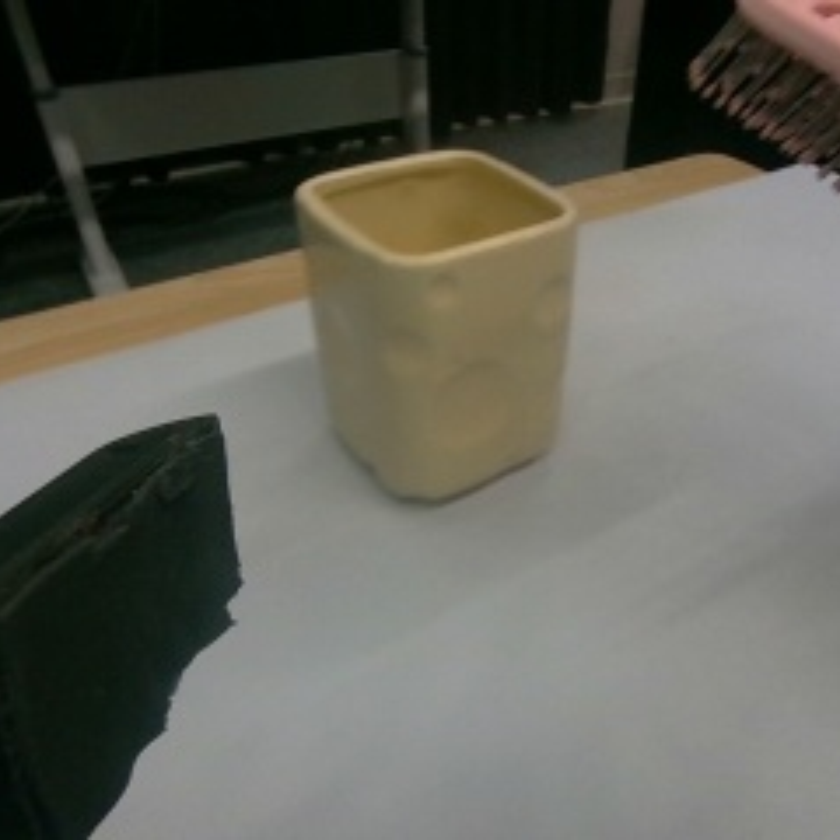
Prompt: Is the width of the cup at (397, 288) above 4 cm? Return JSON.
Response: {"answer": true}

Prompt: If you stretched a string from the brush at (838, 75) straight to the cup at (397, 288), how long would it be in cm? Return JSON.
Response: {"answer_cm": 13.8}

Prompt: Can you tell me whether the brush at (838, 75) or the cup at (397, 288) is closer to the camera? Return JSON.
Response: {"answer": "brush"}

